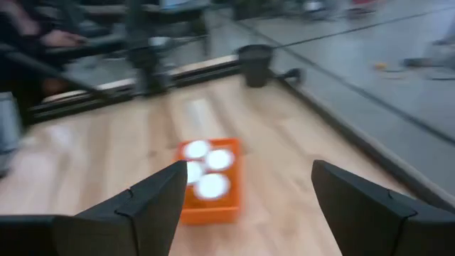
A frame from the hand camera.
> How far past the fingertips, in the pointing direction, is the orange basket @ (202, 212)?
Around 18.4 cm to go.
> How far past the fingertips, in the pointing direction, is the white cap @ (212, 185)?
Around 19.6 cm to go.
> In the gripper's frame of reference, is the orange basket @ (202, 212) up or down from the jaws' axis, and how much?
Move the gripper 18.3 cm down.
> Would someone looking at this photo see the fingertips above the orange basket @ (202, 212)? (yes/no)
Yes.
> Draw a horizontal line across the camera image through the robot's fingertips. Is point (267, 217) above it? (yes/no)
No.
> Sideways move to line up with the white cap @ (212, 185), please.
I'd say 3.5 cm left.
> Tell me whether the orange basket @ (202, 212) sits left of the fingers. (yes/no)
yes
